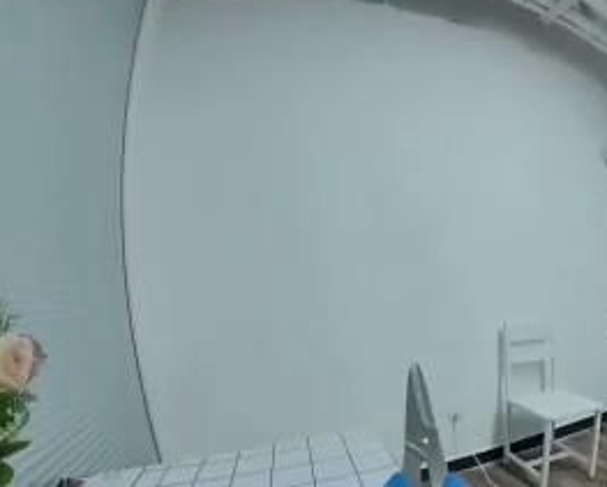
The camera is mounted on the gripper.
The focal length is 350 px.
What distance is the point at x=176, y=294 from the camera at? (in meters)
1.40
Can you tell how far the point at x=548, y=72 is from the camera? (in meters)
2.01
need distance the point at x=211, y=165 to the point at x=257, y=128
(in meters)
0.26
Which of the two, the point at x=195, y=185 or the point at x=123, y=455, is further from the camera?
point at x=195, y=185
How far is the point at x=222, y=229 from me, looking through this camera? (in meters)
1.51
